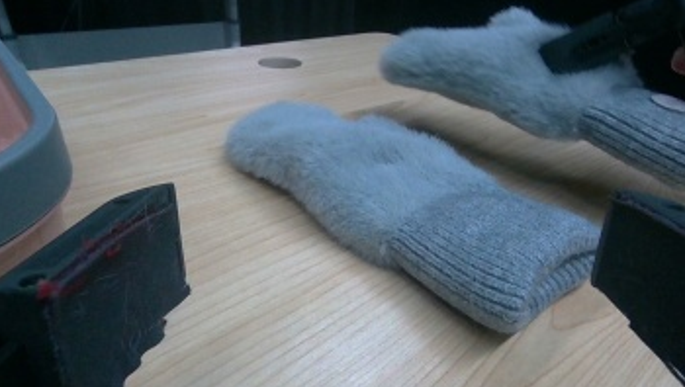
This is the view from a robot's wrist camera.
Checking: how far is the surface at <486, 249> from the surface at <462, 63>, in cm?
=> Roughly 14 centimetres
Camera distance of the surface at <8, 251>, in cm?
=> Roughly 8 centimetres
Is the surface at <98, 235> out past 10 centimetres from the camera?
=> No
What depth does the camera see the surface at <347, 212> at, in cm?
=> Roughly 20 centimetres
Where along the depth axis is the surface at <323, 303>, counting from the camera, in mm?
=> Roughly 174 millimetres
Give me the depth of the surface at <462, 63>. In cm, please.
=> Roughly 26 centimetres
